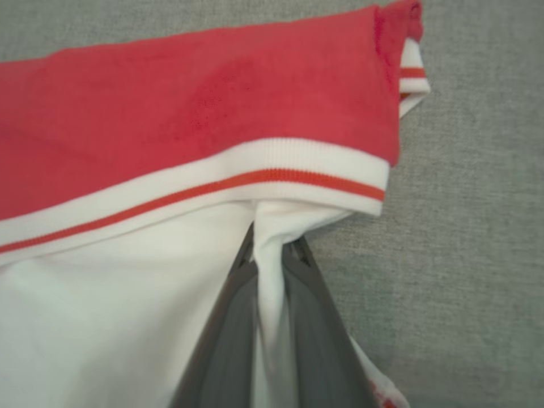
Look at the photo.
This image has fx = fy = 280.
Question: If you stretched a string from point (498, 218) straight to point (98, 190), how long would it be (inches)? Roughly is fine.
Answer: Roughly 6 inches.

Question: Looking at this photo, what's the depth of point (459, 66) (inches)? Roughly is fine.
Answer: Approximately 4 inches.

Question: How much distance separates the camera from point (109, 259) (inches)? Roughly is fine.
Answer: I'd estimate 4 inches.

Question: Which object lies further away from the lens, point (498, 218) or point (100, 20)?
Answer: Point (100, 20), I'd say.

